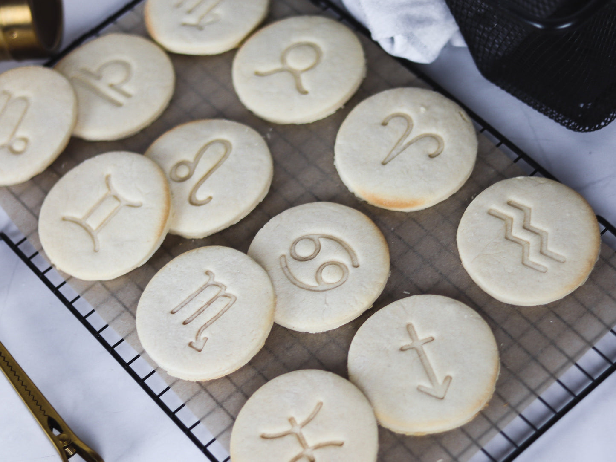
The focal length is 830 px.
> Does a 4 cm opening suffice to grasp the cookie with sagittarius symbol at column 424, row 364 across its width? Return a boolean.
False
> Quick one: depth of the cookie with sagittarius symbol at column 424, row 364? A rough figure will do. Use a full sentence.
In this image, the depth of the cookie with sagittarius symbol at column 424, row 364 is roughly 35 cm.
